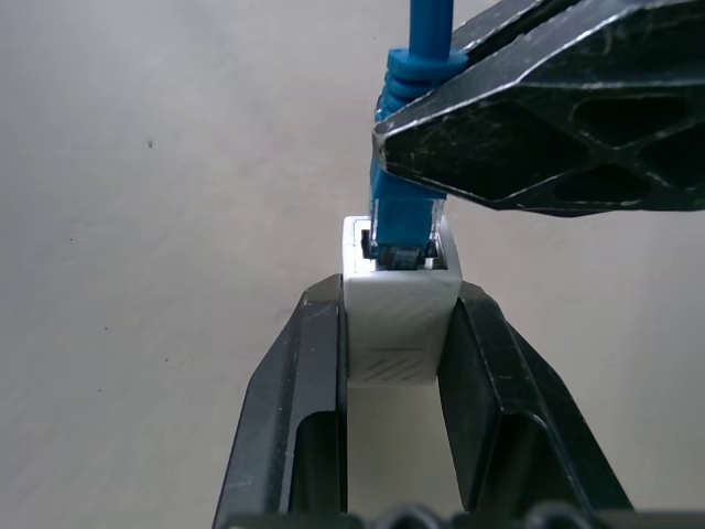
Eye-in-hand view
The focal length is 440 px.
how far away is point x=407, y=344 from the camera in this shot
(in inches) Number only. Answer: 3.3
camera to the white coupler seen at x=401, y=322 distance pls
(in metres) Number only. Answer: 0.081
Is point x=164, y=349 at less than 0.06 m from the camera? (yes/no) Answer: no
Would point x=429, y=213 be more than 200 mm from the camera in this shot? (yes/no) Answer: no
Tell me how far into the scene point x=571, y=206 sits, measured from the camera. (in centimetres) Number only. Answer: 6.3
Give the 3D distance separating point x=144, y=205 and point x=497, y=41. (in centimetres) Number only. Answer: 8.7
